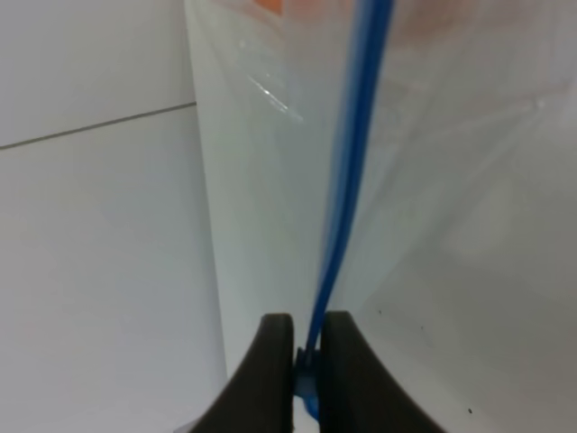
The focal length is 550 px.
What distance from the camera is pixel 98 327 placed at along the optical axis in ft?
1.503

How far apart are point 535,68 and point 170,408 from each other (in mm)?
487

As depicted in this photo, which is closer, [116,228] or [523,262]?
[523,262]

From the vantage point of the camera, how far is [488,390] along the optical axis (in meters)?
0.288

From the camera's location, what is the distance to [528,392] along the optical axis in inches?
10.40

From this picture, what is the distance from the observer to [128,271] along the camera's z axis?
0.450 meters

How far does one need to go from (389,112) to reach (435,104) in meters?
0.031

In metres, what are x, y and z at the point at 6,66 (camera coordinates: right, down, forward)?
(-0.172, -0.092, 0.332)

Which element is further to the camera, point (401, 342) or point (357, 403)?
point (401, 342)

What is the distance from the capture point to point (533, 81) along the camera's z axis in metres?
0.204

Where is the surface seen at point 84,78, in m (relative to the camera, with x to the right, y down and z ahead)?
(-0.137, -0.092, 0.360)

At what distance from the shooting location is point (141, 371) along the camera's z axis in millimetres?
512

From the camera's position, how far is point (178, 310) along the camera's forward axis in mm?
502

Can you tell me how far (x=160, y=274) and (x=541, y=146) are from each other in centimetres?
34.2

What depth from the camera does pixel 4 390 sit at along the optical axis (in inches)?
17.10

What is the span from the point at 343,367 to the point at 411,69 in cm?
18.9

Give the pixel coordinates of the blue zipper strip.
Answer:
(347, 180)

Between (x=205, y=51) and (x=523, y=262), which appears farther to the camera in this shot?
(x=205, y=51)
